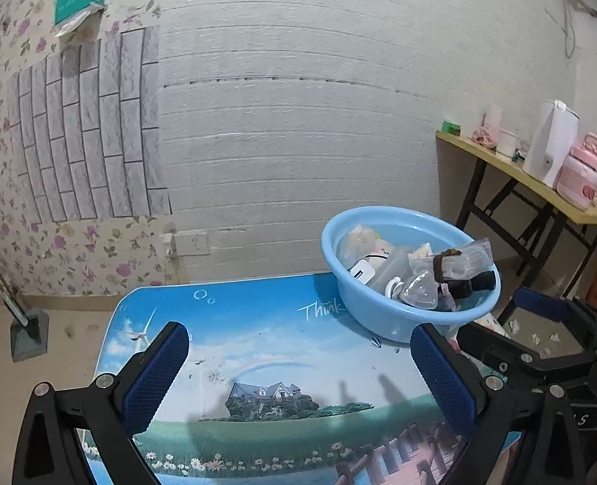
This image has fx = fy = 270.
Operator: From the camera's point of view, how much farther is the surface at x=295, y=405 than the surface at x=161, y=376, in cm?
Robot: Something like 16 cm.
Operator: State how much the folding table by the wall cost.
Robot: can't tell from the photo
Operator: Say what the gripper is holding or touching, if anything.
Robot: nothing
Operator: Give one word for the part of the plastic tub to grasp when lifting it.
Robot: rim
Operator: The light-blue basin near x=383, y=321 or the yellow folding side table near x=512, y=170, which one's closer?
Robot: Closer: the light-blue basin
